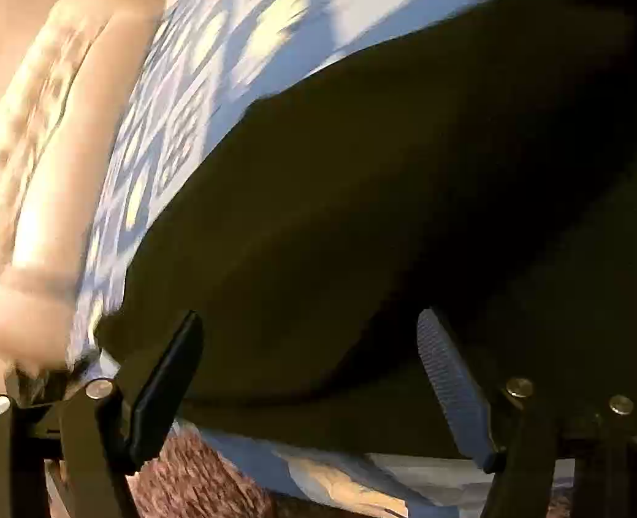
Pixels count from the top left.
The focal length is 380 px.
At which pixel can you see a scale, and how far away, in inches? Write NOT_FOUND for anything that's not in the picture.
NOT_FOUND

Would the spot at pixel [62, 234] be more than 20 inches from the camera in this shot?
Yes.

